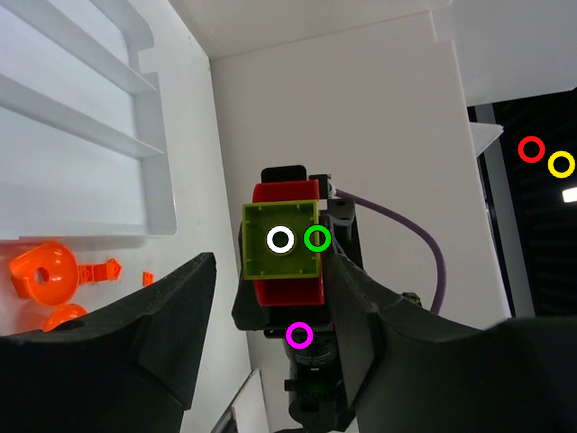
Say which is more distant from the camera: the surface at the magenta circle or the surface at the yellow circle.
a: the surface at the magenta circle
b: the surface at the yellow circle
b: the surface at the yellow circle

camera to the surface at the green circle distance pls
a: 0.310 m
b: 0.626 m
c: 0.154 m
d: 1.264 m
c: 0.154 m

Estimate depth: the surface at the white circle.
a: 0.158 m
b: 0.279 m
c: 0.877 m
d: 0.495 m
a: 0.158 m

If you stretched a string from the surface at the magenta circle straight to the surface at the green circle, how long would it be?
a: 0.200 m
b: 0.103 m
b: 0.103 m

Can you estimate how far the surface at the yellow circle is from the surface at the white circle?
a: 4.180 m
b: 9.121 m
a: 4.180 m

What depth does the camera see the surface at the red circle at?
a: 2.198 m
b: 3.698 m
b: 3.698 m

